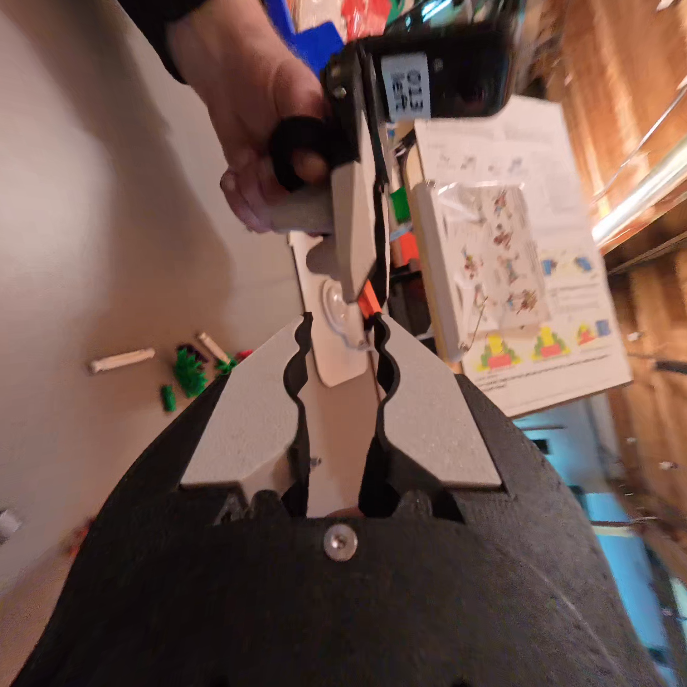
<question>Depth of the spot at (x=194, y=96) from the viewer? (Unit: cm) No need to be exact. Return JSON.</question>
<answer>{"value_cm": 28}</answer>
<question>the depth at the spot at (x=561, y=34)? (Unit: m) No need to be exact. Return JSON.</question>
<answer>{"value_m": 4.69}</answer>
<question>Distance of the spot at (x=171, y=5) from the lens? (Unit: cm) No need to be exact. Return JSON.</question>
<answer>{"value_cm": 18}</answer>
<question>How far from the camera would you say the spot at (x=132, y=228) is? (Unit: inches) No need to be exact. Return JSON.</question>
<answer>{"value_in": 8}</answer>
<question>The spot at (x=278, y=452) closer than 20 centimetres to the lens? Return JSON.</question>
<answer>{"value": true}</answer>
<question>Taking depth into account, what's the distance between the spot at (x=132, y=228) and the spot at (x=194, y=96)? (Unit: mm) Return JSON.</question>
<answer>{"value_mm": 177}</answer>
